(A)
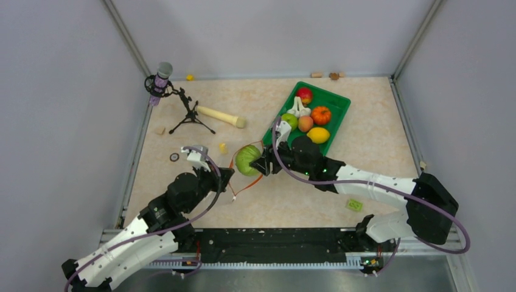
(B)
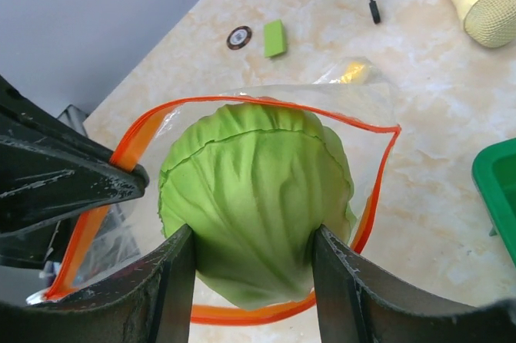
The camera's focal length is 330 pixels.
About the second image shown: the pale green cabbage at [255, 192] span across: 68 mm
